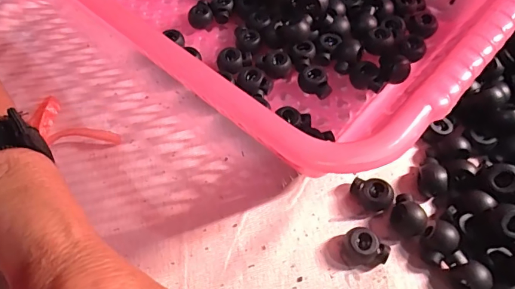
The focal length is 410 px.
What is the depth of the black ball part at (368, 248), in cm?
21.4
